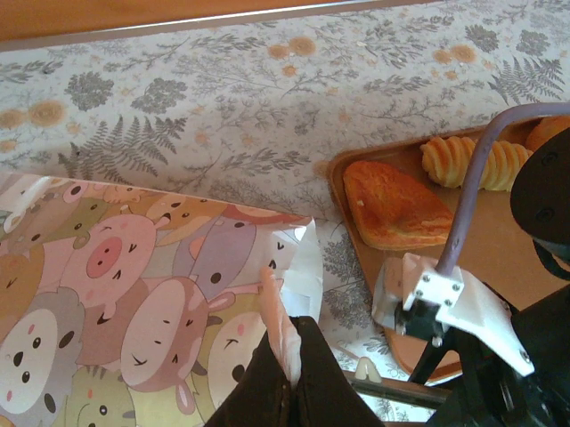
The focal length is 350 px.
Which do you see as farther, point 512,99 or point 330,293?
point 512,99

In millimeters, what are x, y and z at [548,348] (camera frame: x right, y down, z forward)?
(131, 68, 171)

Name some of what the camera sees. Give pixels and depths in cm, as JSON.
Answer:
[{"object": "croissant", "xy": [447, 161], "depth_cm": 41.3}, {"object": "flat pastry", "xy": [396, 209], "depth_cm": 38.0}]

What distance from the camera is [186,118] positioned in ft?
1.46

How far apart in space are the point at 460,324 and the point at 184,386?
0.436 feet

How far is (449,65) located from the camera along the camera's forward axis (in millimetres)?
535

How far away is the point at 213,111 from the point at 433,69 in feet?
1.11

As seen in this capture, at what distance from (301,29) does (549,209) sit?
0.49m

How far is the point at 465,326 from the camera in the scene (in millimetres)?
172

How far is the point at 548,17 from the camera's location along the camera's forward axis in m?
0.61

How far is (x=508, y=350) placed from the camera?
0.17 m

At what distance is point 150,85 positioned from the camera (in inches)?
18.09

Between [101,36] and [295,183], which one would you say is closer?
[295,183]

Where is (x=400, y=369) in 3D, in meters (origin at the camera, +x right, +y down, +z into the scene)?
(0.118, 0.162, 0.355)

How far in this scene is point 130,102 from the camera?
0.45 meters

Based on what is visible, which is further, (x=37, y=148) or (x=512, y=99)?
(x=512, y=99)

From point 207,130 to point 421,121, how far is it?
11.59 inches

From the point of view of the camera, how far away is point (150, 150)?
0.42 metres
